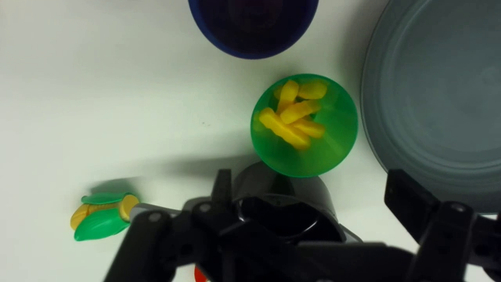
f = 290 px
Let's figure out how wide the green cup near (298, 163) is. I need it in m. Leave out the unit.
=> 0.079
How far back from the lens is the green cup near (298, 163)? I need it in m. Leave out the unit.
=> 0.228
